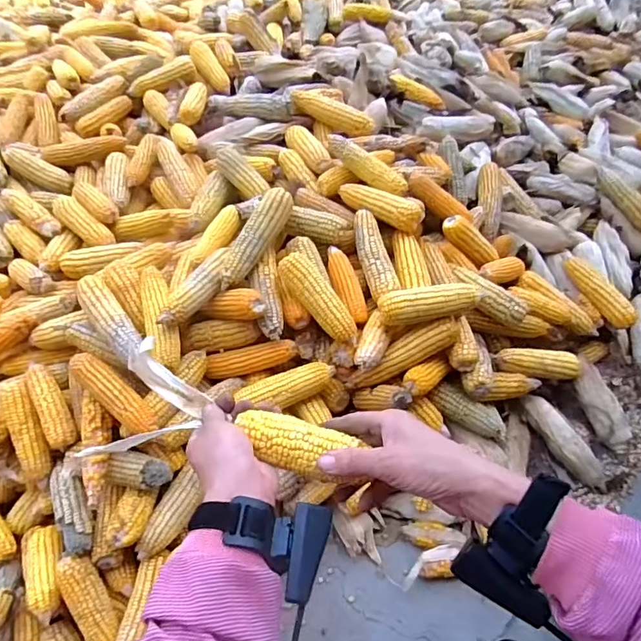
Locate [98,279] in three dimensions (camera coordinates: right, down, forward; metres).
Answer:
(-0.360, -0.066, 0.836)

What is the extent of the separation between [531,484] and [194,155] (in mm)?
1028

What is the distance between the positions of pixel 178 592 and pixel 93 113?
1.288 metres

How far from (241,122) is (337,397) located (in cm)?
69.1

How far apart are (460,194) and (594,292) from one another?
34.3 cm

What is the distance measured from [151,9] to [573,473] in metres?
1.859

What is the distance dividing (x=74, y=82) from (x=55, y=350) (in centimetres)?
88.1

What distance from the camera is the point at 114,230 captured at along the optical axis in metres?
1.044

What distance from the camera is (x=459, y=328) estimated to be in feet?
2.781

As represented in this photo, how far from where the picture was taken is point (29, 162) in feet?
3.815

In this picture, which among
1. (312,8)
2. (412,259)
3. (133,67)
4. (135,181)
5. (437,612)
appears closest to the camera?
(437,612)

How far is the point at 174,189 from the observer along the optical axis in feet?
3.632

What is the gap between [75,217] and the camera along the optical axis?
3.456 ft

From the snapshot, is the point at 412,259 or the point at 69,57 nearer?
the point at 412,259

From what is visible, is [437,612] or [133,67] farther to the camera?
[133,67]

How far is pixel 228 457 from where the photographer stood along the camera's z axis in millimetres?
404

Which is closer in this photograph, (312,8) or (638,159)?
(638,159)

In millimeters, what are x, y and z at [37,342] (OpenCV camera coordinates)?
(-470, 37, 856)

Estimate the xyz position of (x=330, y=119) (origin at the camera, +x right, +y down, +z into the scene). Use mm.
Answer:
(22, -444, 1136)

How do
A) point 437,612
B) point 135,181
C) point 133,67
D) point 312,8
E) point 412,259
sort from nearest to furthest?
1. point 437,612
2. point 412,259
3. point 135,181
4. point 133,67
5. point 312,8

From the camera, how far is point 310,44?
1500 mm

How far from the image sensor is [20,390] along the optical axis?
815 mm

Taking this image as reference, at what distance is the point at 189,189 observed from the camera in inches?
43.23
